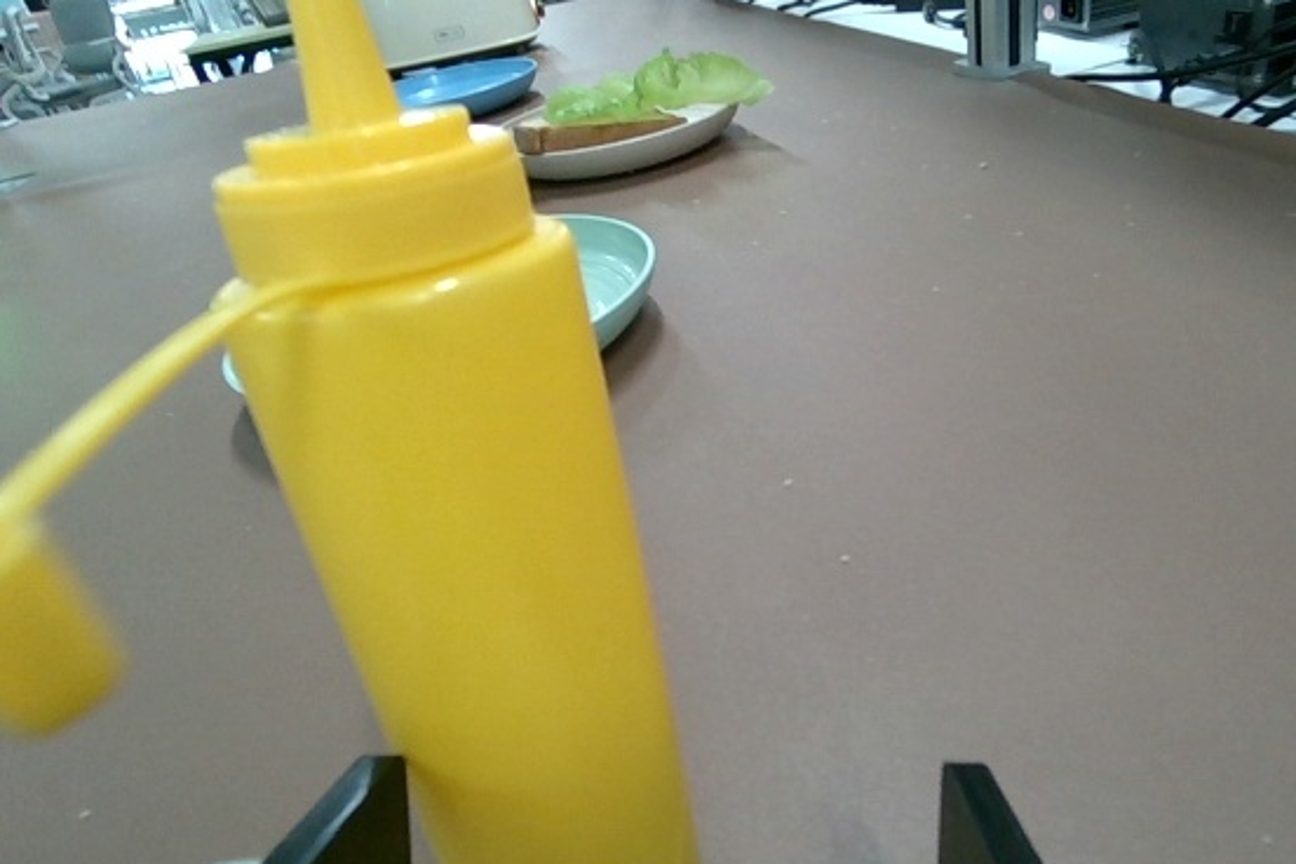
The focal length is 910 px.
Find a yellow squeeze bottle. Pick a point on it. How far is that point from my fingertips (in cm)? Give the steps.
Where the fingertips would meet: at (683, 780), depth ≈ 16.4 cm
Yellow squeeze bottle: at (468, 588), depth ≈ 11.2 cm
Forward = object depth - fingertip depth = 11.2 - 16.4 = -5.2 cm
Right of the fingertips ≈ -2.3 cm
Down from the fingertips ≈ -4.3 cm
Straight-line distance = sqrt(forward^2 + right^2 + down^2) = sqrt((-5.2)^2 + (-2.3)^2 + (-4.3)^2) = 7.1 cm
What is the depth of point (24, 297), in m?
0.627
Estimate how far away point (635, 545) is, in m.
0.132
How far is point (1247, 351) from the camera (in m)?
0.324
